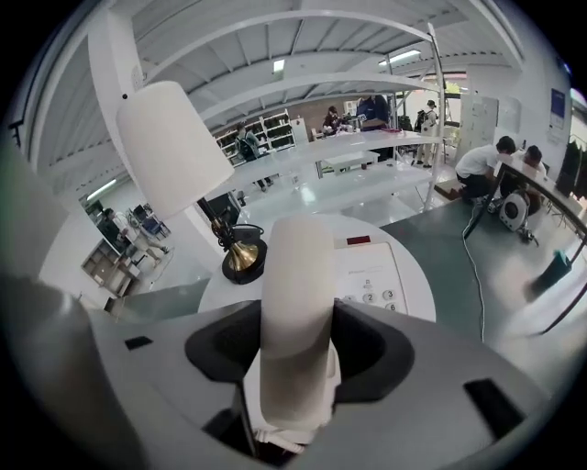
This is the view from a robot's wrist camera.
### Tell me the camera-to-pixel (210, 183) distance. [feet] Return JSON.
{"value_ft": 0.5}

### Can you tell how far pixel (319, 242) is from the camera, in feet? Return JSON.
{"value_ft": 0.4}

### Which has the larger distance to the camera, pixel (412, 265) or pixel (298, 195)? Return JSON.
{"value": "pixel (298, 195)"}

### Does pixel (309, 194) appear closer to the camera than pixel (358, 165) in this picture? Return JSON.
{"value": true}

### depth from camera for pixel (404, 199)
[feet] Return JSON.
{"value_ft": 5.1}

